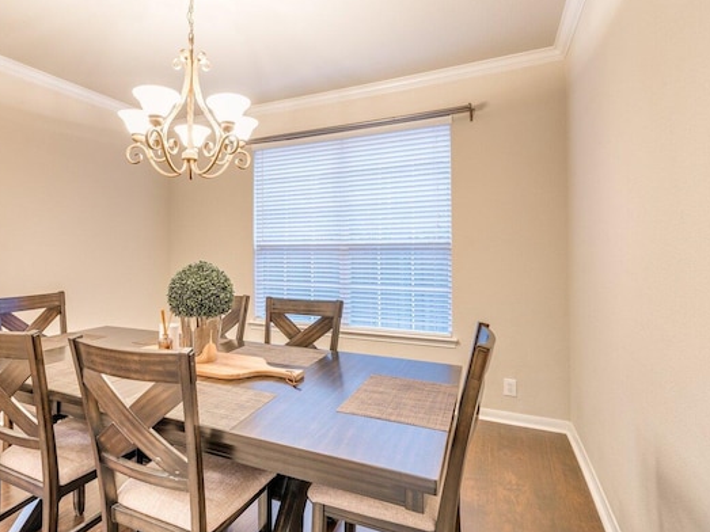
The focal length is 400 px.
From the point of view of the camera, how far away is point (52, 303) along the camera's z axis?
2409mm

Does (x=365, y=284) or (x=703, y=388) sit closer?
(x=703, y=388)

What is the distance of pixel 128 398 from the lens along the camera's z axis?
1.39 m

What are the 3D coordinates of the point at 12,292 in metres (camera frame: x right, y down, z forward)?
(-2.53, 0.19, 2.77)

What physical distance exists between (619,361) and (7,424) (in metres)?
2.99

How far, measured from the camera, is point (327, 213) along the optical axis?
3.48 metres

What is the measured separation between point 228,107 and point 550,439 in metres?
2.82

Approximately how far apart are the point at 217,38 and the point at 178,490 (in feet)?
8.32

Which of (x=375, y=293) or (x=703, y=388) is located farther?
(x=375, y=293)

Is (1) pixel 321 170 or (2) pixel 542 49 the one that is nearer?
(2) pixel 542 49

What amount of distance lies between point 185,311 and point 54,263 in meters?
2.15

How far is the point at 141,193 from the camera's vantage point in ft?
12.4

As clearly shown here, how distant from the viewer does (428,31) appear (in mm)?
2498

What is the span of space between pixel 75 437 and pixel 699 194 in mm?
2313

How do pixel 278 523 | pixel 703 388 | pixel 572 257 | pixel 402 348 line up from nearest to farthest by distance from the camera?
1. pixel 703 388
2. pixel 278 523
3. pixel 572 257
4. pixel 402 348

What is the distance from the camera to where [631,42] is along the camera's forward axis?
60.6 inches

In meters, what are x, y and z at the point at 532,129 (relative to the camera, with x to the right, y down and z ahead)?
(1.24, -0.97, 2.87)

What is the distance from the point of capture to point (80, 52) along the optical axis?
2.56 meters

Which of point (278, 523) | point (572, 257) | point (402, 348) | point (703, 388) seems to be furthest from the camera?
point (402, 348)

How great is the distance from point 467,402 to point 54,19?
2.96 metres

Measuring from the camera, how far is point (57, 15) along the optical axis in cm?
214

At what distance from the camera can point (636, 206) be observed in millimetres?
1535

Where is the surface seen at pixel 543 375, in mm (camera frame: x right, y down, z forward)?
(1300, 754, 2904)
